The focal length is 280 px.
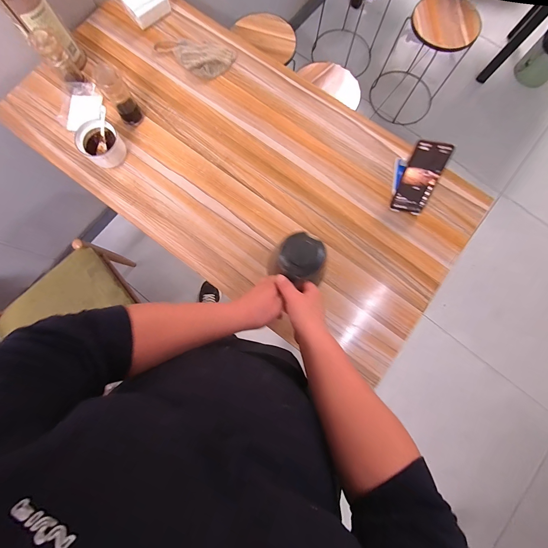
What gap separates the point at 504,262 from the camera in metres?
1.419

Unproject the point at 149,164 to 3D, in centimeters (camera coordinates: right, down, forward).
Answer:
(-31.2, -27.4, 69.2)

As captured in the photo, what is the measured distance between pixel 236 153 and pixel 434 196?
1.705 ft

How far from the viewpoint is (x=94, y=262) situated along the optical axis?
0.934 metres

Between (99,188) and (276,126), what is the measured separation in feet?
1.581

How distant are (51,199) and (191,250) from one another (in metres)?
0.944

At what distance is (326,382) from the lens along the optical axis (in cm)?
37.7

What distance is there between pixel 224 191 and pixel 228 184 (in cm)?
2.0

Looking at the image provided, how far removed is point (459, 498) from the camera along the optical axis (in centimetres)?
129.7

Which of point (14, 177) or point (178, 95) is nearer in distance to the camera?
point (178, 95)

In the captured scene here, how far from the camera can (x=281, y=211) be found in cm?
69.5

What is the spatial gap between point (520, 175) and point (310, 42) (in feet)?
4.456

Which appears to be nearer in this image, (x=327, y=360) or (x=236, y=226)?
(x=327, y=360)

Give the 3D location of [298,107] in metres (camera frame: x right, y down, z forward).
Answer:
(0.066, -0.455, 0.760)

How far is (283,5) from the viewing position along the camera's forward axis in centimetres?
144.4

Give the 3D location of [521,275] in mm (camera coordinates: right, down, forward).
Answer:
(1161, 5, 1370)

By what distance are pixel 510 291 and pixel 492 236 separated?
306 millimetres

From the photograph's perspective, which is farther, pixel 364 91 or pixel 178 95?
pixel 364 91

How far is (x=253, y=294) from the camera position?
18.19 inches

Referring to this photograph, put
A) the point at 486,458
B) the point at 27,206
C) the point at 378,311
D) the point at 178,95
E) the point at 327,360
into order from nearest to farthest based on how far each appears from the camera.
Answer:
the point at 327,360 → the point at 378,311 → the point at 178,95 → the point at 27,206 → the point at 486,458

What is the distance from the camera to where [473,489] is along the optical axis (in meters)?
1.303

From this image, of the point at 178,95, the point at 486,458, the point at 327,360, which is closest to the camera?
the point at 327,360

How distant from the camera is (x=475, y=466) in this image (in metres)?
1.310
